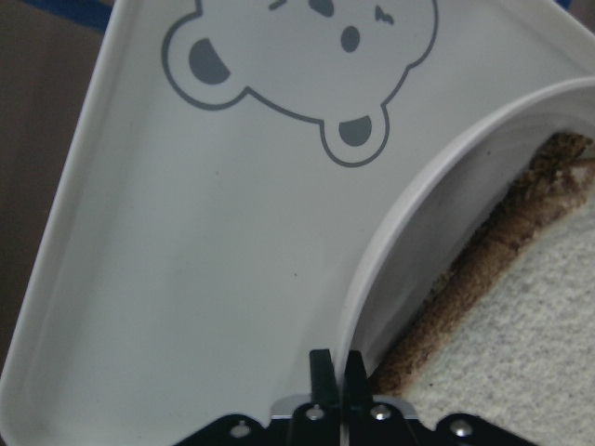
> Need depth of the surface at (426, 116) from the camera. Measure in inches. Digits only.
7.7
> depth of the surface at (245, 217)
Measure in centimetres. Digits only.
17.7
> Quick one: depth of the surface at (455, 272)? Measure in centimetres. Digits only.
17.4
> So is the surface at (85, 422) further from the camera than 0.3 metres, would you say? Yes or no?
no
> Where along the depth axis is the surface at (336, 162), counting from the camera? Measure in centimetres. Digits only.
18.6
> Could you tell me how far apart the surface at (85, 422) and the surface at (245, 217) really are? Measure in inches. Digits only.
4.1
